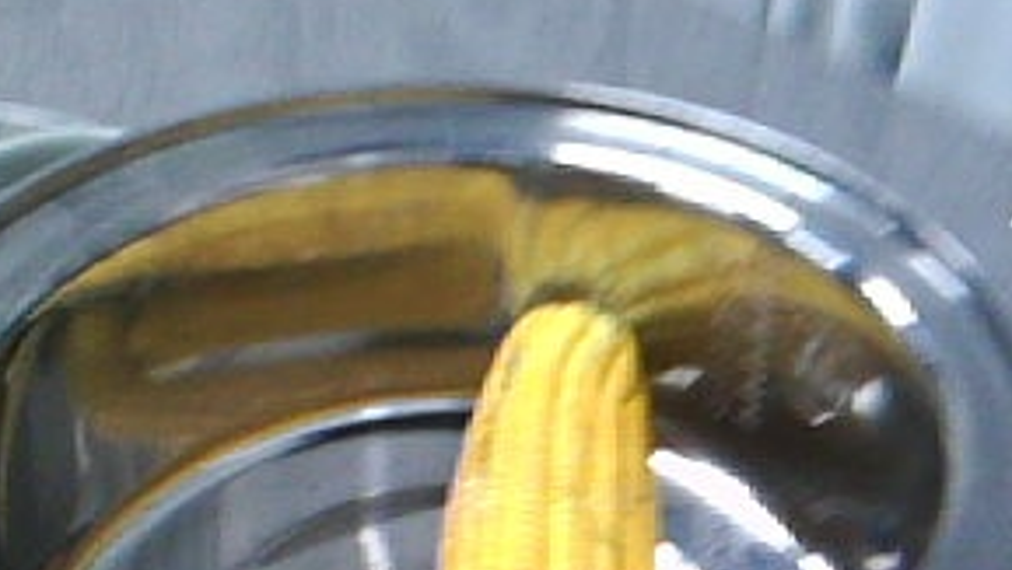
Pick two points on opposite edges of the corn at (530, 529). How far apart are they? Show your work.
True size ≈ 4.6 cm
Edges: (445, 528), (655, 532)
Size in the image = √((655 - 445)² + (532 - 528)²) = 210 px
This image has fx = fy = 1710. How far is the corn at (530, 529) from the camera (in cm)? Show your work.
Depth = focal length × true size / size in the image = 1710 × 4.6 / 210 = 37.5 cm
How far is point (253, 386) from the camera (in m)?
0.44
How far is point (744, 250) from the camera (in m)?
0.43
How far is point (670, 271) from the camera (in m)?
0.44
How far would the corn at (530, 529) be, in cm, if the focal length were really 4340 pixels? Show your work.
Depth = focal length × true size / size in the image = 4340 × 4.6 / 210 = 95.1 cm
